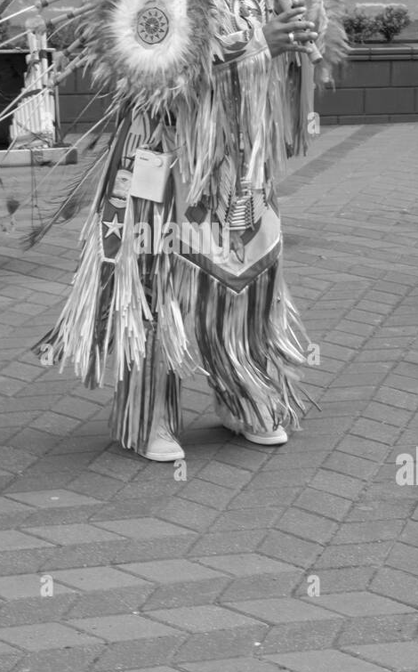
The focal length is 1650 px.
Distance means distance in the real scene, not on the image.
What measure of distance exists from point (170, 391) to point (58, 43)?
4.40ft

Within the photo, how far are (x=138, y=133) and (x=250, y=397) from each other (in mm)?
932

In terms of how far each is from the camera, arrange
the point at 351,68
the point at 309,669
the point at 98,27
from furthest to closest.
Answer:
the point at 351,68 → the point at 98,27 → the point at 309,669

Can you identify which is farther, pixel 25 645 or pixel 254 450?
pixel 254 450

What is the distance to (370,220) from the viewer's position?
8844mm

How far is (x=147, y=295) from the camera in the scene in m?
5.14

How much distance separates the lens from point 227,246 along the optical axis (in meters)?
5.16

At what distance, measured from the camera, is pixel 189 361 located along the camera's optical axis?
204 inches

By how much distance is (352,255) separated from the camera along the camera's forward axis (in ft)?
26.4

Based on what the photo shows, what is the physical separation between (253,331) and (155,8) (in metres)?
1.13

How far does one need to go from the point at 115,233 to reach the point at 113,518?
35.3 inches

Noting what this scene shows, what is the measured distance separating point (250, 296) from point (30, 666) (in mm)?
1673

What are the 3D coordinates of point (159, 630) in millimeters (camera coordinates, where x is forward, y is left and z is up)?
(4162, 124, -737)

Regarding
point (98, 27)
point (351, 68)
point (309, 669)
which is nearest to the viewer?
point (309, 669)

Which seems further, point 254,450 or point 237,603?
point 254,450

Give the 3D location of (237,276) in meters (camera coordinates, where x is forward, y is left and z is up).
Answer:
(5.18, -0.09, 0.19)

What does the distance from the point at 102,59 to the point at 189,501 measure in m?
1.35

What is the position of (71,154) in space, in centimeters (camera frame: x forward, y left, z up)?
(593, 50, 65)

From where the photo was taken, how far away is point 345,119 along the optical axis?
11918mm

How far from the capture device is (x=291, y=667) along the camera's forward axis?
398cm

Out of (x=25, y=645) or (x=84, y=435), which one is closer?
(x=25, y=645)

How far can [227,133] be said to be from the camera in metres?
5.03

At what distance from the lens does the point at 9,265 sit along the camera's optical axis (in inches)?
312
